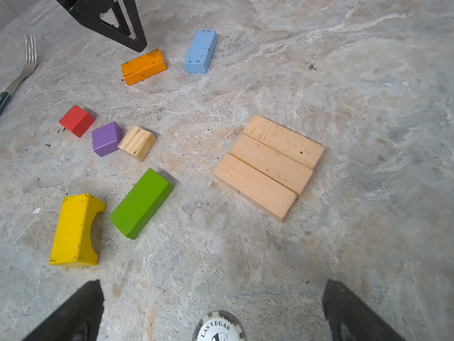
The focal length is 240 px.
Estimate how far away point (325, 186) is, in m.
0.22
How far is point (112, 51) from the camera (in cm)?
37.9
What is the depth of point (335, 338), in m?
0.08
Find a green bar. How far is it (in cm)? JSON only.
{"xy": [132, 215], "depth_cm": 22.8}
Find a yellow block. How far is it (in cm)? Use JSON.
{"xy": [72, 248], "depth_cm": 21.1}
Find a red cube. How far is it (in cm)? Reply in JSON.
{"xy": [77, 120], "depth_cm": 30.2}
